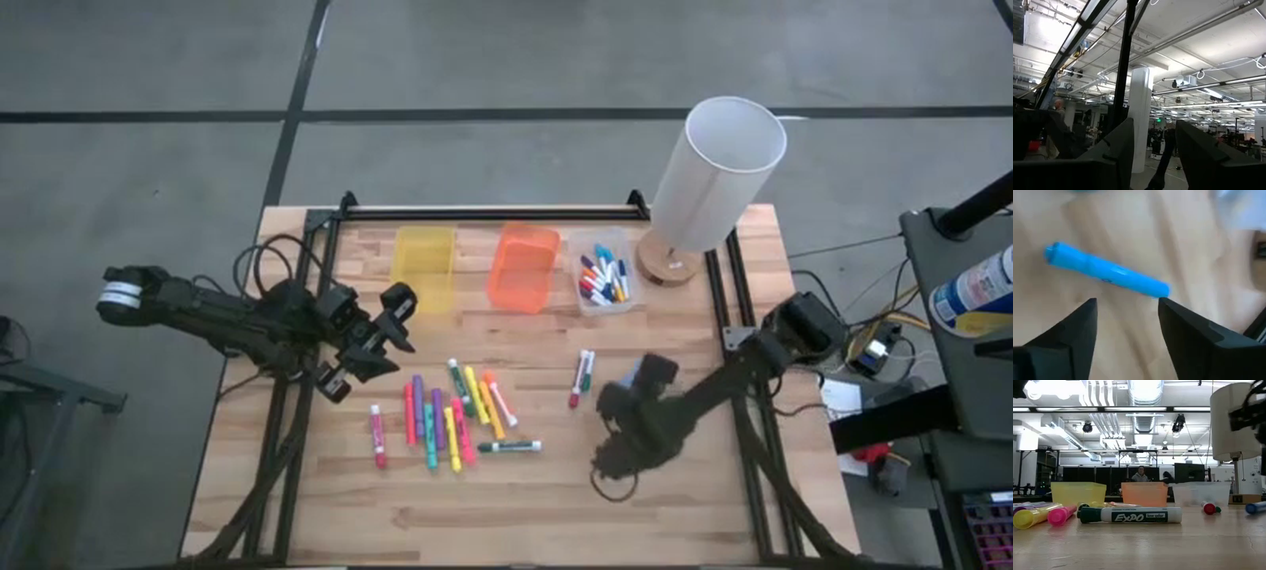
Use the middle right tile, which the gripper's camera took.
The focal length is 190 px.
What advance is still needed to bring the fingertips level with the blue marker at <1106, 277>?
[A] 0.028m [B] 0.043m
[B] 0.043m
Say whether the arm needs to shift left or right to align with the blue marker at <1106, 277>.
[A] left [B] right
[A] left
